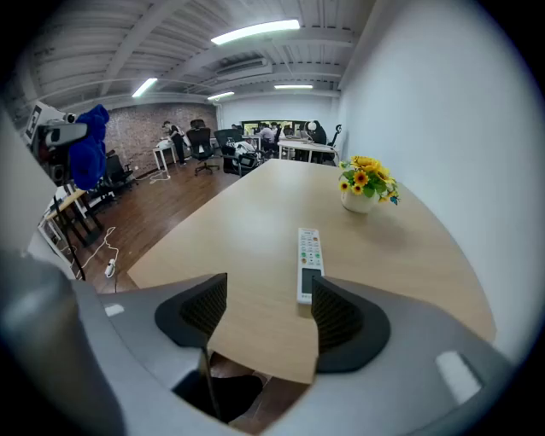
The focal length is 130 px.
What's the 3D distance the spot at (277, 148) to the remote control at pixel (308, 259)?

about 13.5ft

Distance of the spot at (229, 126) relative to the spot at (207, 180)?

about 13.2ft

what is the distance from camera to the spot at (291, 157) minus the distance to the spot at (207, 180)

about 4.5ft

What is the distance between the camera and the remote control at pixel (308, 259)?

about 0.7ft

Checking: how far is the spot at (272, 107) from the spot at (161, 171)?

about 14.6ft

I want to know how far the spot at (161, 171) is from the camera.

about 9.8ft

